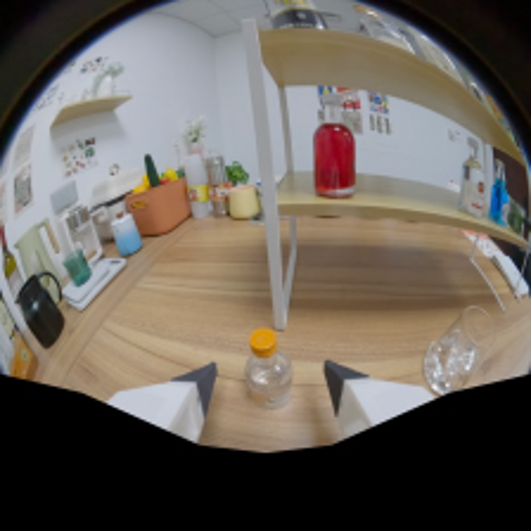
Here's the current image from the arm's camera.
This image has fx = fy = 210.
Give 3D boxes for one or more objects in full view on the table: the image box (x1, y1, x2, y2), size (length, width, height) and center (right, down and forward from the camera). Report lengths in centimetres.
1. clear bottle with orange cap: [247, 330, 292, 408], [3.3, 2.7, 9.8], [0.5, 9.3, 14.8] cm

